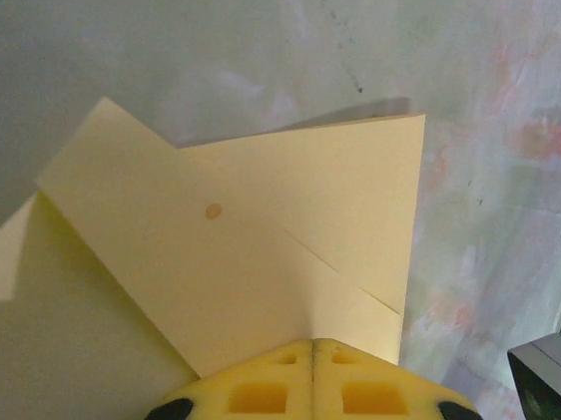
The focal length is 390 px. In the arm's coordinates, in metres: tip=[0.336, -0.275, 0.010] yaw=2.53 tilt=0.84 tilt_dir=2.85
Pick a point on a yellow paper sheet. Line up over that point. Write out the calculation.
Yellow paper sheet: pixel (338, 185)
Spot straight below the gripper: (312, 334)
Error right in the image ≈ 0.006 m
Error up in the image ≈ 0.036 m
Image right, in the arm's axes = (cos(yaw), sin(yaw)) = (cos(2.53), sin(2.53)) = (-0.819, 0.574)
Image up, in the arm's axes = (-sin(yaw), cos(yaw)) = (-0.574, -0.819)
Move = error right × image right + error up × image up = 0.006 × (-0.819, 0.574) + 0.036 × (-0.574, -0.819) = (-0.026, -0.026) m
Target = tip + move = (0.336, -0.275) + (-0.026, -0.026) = (0.310, -0.301) m
Distance to move = √((-0.026)² + (-0.026)²) = 0.037 m
Lined up already (within 0.02 m)? 0.037 ≥ 0.02, so no
